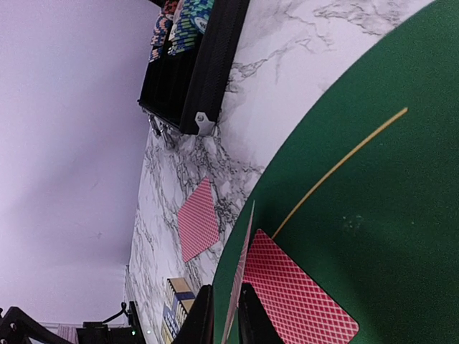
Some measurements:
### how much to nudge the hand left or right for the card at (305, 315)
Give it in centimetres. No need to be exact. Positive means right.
4

